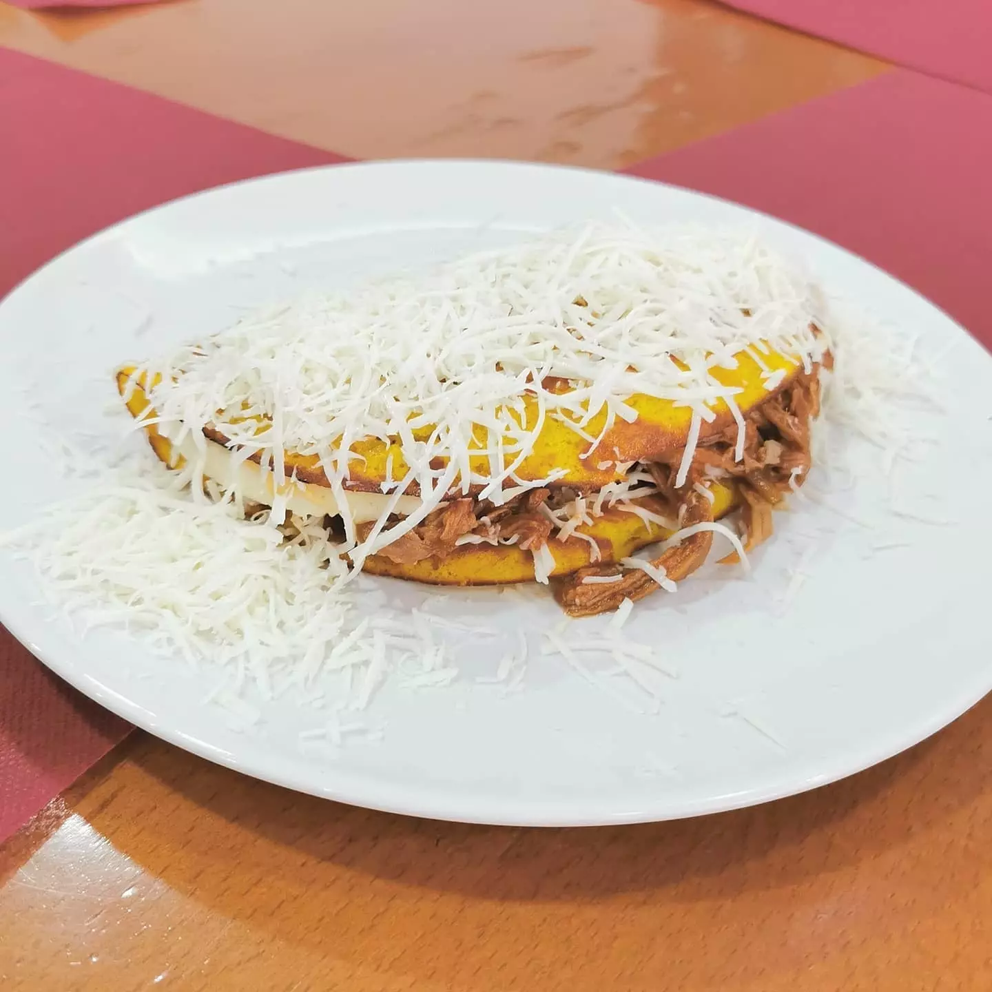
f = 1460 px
Find the true width of the folded corn pancake at <514, 408>. Tell me briefly. -> Close to 0.079m.
width check, the grated cheese pile at <491, 357> vs 0.11m: is it wider -> Nope
please estimate depth for the shredded beef at <635, 577>
Tell me briefly. -> Roughly 0.353m.
